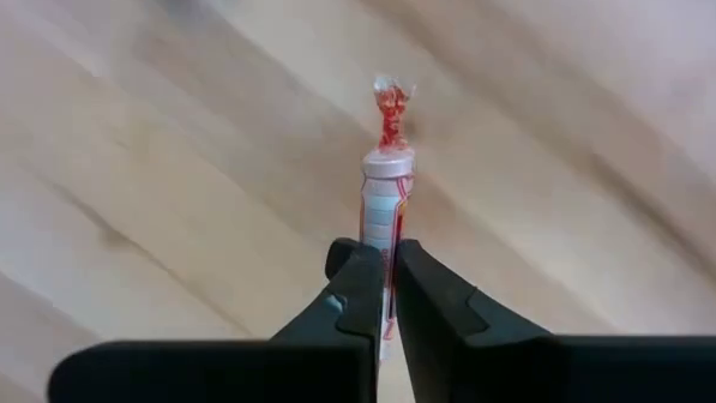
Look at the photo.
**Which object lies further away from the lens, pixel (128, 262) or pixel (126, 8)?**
pixel (128, 262)

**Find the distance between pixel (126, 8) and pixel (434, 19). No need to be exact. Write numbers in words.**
ten centimetres

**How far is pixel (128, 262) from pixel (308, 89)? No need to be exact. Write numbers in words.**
ten centimetres

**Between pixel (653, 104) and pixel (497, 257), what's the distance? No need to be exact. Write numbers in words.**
seven centimetres

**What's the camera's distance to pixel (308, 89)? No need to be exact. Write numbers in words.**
thirteen centimetres

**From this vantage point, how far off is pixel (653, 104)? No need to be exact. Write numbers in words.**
thirteen centimetres

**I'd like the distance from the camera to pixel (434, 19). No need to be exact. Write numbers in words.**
thirteen centimetres

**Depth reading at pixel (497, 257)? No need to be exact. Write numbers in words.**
fifteen centimetres

